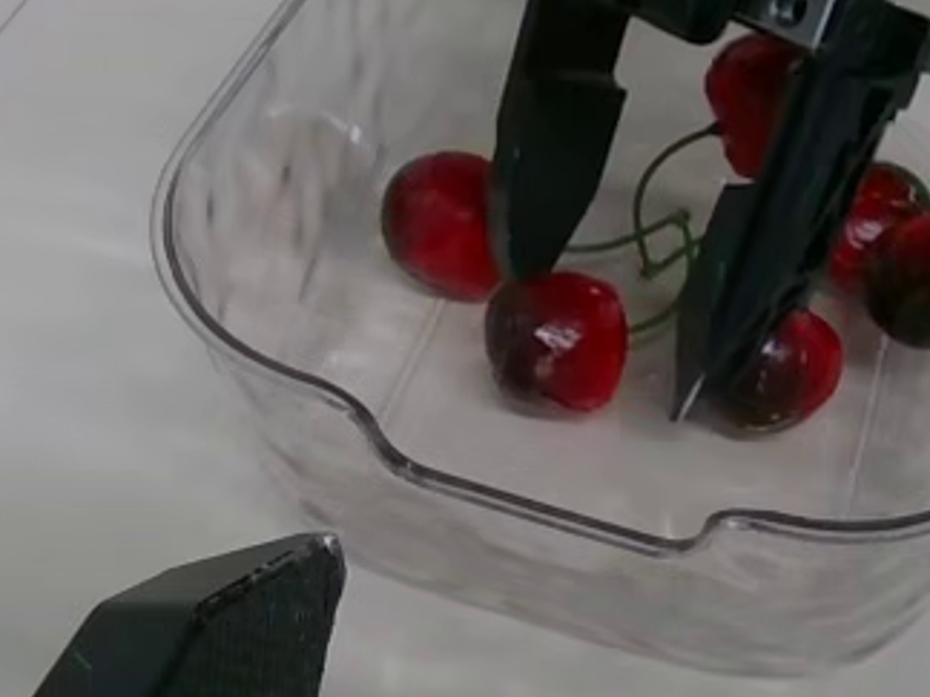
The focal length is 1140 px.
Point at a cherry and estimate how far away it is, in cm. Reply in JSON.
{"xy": [552, 328], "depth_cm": 22.9}
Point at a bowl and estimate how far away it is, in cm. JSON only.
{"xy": [279, 302], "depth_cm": 25.5}
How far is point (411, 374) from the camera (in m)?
0.254
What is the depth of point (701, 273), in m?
0.216
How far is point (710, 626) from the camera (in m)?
0.226
